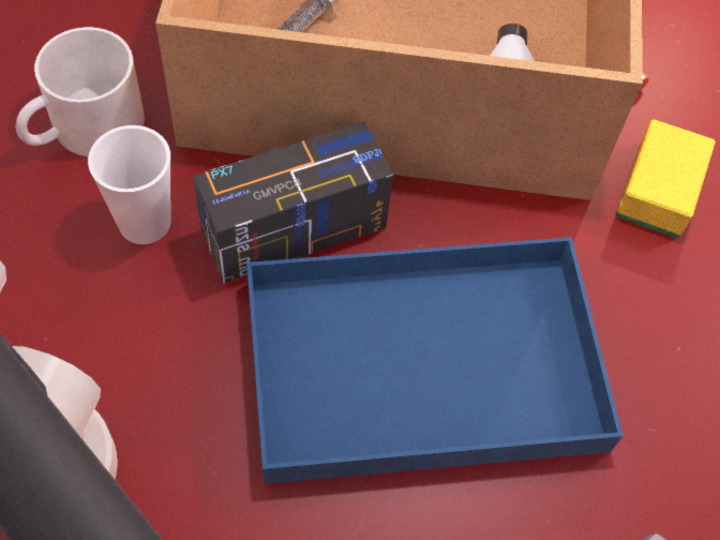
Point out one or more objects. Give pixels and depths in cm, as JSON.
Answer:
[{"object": "sponge", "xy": [665, 179], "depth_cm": 96.5}, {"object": "mug", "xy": [83, 77], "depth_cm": 101.8}, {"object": "cup", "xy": [133, 168], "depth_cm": 93.0}, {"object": "tray", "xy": [426, 360], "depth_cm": 90.3}]

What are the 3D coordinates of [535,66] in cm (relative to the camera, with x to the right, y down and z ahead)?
(14.2, -16.5, 85.4)

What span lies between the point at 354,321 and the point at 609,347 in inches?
8.81

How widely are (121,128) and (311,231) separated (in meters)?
0.187

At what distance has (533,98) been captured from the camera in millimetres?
882

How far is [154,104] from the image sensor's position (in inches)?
40.52

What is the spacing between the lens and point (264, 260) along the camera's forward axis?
3.045 ft

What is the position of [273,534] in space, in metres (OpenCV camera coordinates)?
(-0.068, 0.209, 0.824)

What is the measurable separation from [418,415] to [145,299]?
0.262m

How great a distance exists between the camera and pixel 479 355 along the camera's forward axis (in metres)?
0.908

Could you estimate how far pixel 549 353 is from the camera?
912mm

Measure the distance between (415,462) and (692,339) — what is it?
0.280 metres

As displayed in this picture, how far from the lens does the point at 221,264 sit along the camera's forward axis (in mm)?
902

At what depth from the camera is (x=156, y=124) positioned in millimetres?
1017

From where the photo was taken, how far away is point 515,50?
101.5cm
